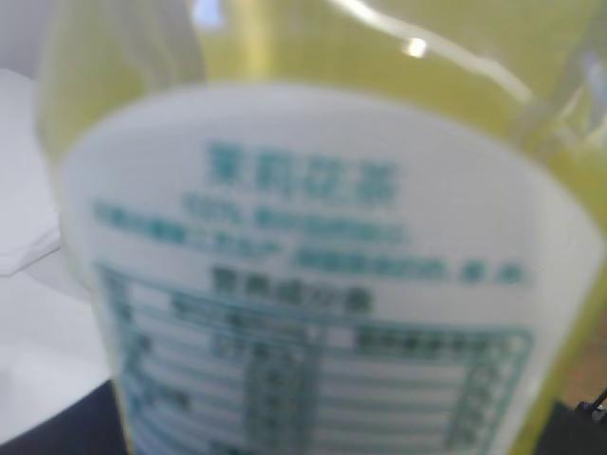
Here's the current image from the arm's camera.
**Question:** what is distance of the point at column 27, row 263 to the camera
Answer in m. Round it.
**Answer:** 0.55

**Question:** Estimate depth: the point at column 7, row 311. Answer in m. Round it.
**Answer:** 0.49

**Question:** Which is closer to where the photo was taken from, the point at column 545, row 435 or the point at column 2, row 263?
**Answer:** point at column 545, row 435

**Question:** At what distance from the camera does the point at column 4, row 324 appear, in m? Round it.
**Answer:** 0.47

**Question:** Who's farther from the camera here, the point at column 5, row 23 or the point at column 29, row 358?
**Answer:** point at column 5, row 23

**Question:** how far apart the point at column 27, row 263 and the point at column 7, row 311
Answer in m. Round it.
**Answer:** 0.08

